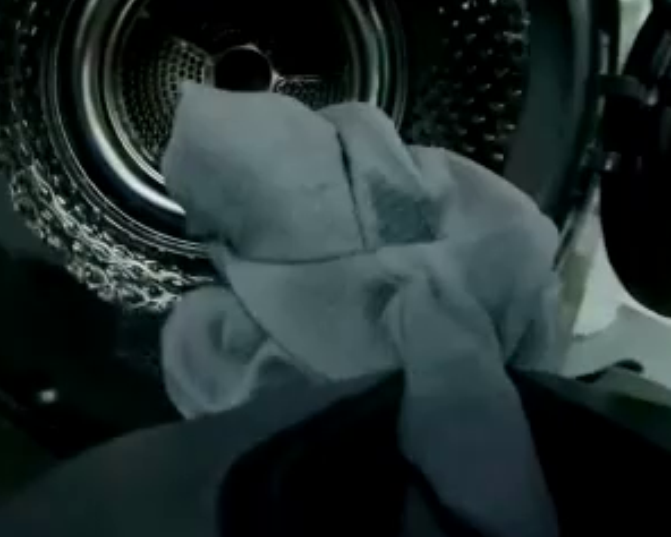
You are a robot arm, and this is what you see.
**closer to camera: the point at 538,21 or the point at 549,100?**
The nearer one is the point at 538,21.

**For this image, determine the depth of the point at 384,28. (in cm) No need to be exact.**
Close to 52 cm.

**How much distance separates the camera from the point at 268,53, in cm? No need to be exact.**
I'd estimate 51 cm.

**For this image, is the camera closer to the point at 563,232 or not, when compared with the point at 418,64?**
yep

**How far into the scene is the point at 638,46, counting from the camera, in cm? No need to be exact.**
The point at 638,46 sits about 17 cm away.

